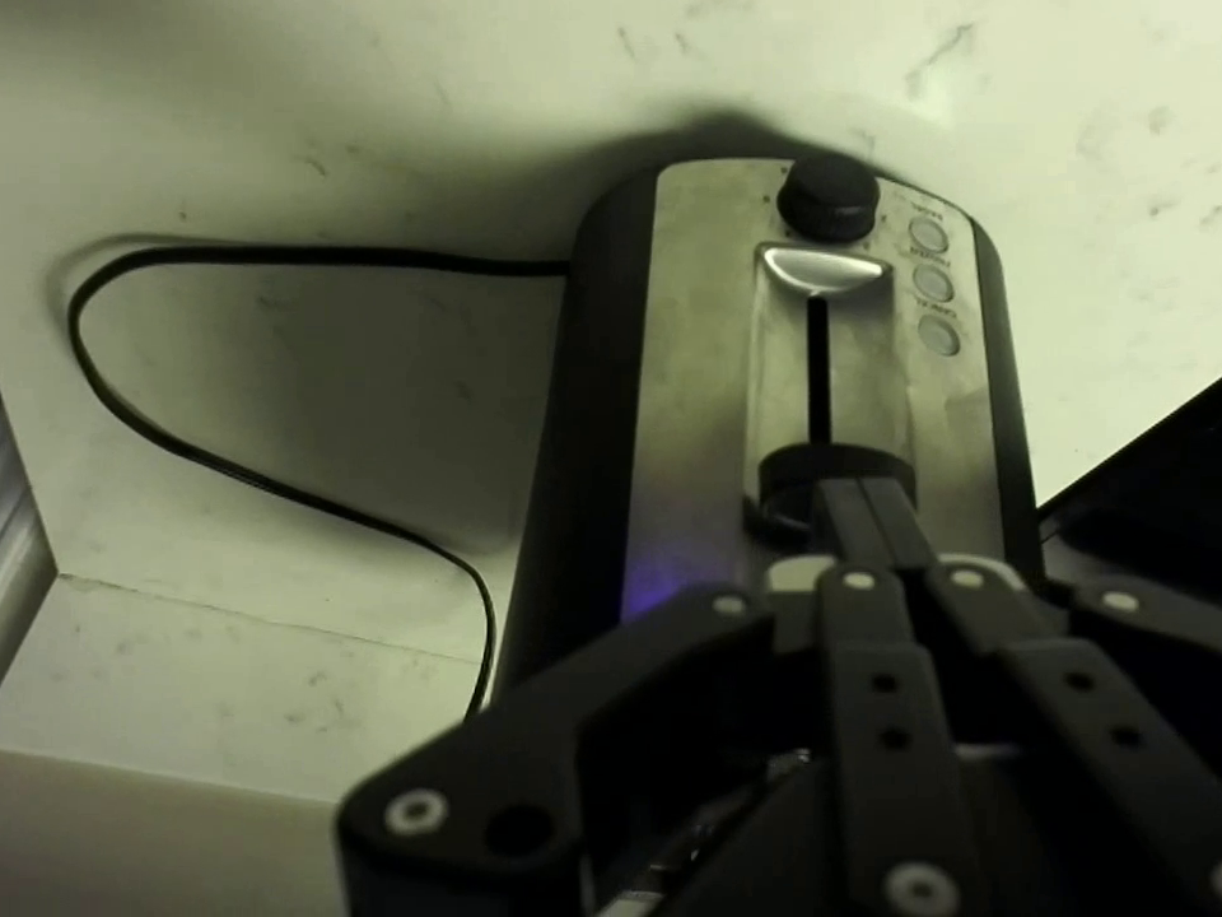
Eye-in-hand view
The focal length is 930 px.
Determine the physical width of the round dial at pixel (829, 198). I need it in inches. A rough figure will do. ~1 inch
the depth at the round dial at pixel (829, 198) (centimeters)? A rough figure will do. ~27 centimeters
